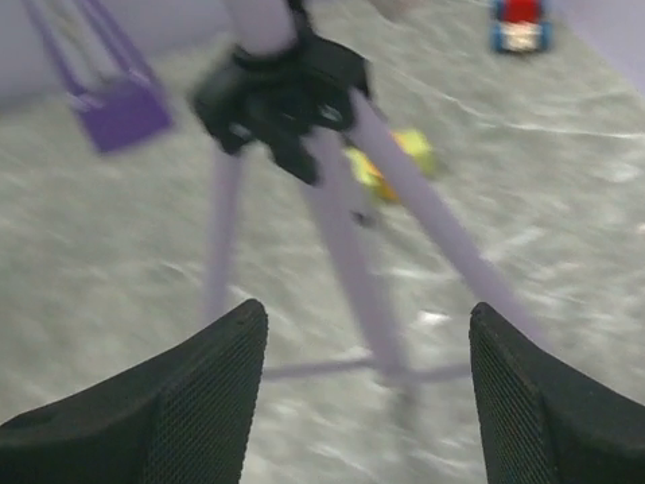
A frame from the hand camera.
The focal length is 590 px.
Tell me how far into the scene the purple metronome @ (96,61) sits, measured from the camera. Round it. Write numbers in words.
Sixty-two centimetres.
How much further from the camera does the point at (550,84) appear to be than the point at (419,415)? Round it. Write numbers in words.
Seventeen centimetres.
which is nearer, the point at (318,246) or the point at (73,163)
The point at (318,246).
